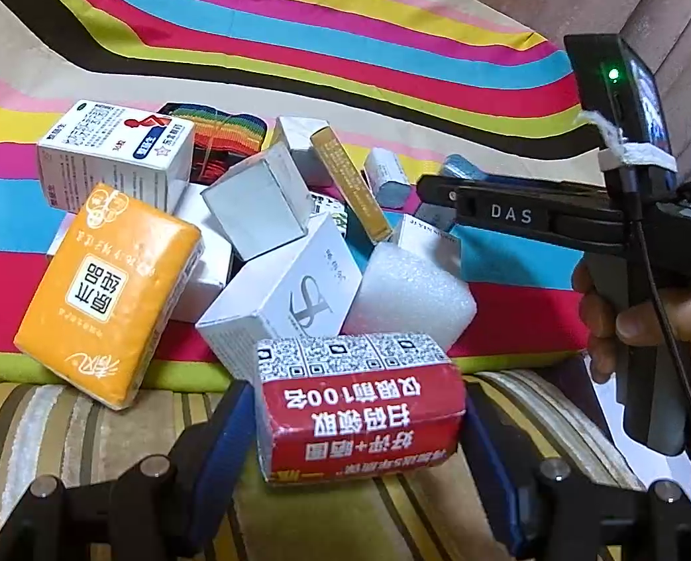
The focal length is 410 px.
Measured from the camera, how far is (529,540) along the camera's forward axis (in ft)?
0.193

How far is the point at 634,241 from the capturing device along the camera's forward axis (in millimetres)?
134

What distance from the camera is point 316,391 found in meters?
0.102

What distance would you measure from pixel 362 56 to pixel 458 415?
54.6cm

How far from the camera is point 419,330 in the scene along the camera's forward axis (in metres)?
0.211

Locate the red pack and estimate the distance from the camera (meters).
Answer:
(358, 405), 0.101 meters

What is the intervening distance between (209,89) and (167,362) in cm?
28.5

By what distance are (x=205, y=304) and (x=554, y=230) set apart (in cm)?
15.7

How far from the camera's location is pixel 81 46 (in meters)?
0.293

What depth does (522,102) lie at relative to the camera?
0.568 m

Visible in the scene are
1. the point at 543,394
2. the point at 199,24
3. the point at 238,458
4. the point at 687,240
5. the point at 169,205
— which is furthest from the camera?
the point at 199,24

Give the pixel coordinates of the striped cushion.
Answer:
(20, 465)

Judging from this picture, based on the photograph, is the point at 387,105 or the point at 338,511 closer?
the point at 338,511

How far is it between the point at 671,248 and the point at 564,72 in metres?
0.596

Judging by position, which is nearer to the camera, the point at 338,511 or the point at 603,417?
the point at 338,511

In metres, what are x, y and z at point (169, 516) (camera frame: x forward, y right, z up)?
(0.064, -0.034, -0.046)

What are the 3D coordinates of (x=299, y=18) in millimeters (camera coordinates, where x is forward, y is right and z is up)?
(503, -68, 379)

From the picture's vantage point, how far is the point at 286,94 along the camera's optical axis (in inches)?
15.13

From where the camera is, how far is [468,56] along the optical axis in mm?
593
